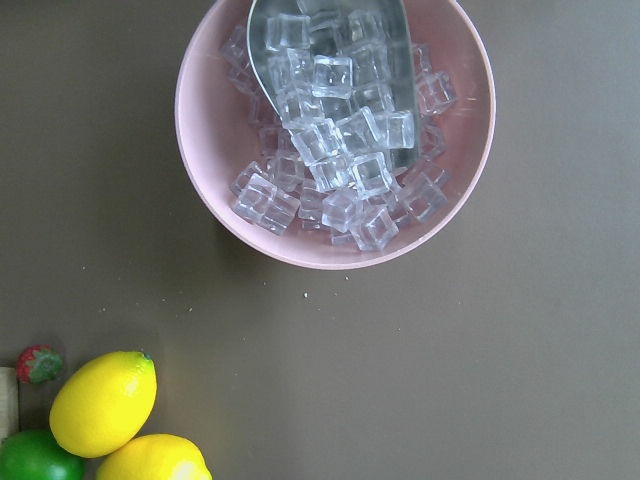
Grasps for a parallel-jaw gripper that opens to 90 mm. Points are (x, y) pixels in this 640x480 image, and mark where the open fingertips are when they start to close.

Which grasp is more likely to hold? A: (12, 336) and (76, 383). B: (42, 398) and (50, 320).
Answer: B

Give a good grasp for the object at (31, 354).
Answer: [[42, 396], [49, 323]]

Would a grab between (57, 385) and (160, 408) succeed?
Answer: Yes

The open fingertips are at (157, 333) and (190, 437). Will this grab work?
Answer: No

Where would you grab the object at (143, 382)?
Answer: [[74, 357], [146, 441]]

